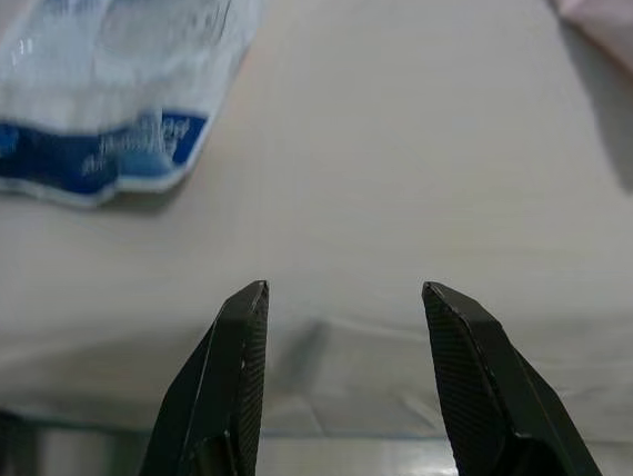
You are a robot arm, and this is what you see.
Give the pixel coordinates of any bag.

x=110, y=76

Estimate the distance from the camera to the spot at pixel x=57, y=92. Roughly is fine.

26 cm

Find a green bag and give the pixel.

This photo doesn't show any green bag.

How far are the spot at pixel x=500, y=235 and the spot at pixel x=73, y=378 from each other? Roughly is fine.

22 cm

